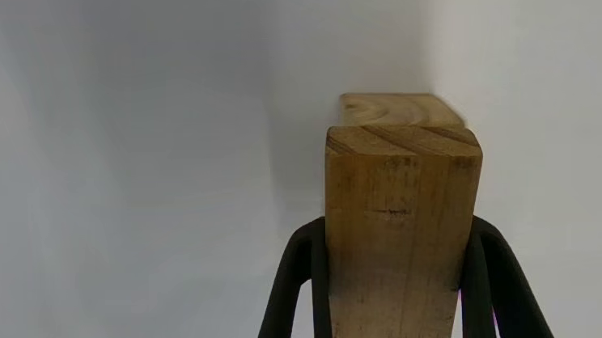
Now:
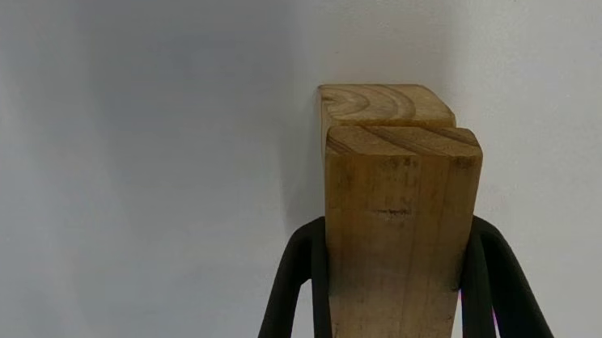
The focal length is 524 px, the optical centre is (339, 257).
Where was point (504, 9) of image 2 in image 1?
[504, 24]
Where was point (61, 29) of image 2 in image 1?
[96, 41]
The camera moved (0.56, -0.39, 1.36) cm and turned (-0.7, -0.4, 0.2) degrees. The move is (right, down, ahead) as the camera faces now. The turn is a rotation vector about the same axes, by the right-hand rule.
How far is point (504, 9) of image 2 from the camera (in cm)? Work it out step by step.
Same point in image 1: (504, 24)
Lens distortion: small
Corrected for the turn = (504, 24) rotated by (0.7, 0.4, -0.2) degrees = (508, 15)
Disparity in y = 15 − 9 = 6 px, too small to triangulate
Depth by eye ≈ 17.5 cm
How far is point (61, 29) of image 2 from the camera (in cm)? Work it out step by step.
Same point in image 1: (96, 41)
Lens distortion: small
Corrected for the turn = (96, 41) rotated by (0.7, 0.4, -0.2) degrees = (98, 35)
Disparity in x = 98 − 61 = 37 px
Pixels from centre = 98 − 339 = -241 px
Depth = (focal length × move right − pixels from centre × move ahead) ÷ disparity = (524 × 0.56 − (-241) × 1.36) ÷ 37 = (293.44 − (-327.76)) ÷ 37 = 621.2 ÷ 37 = 16.8 cm
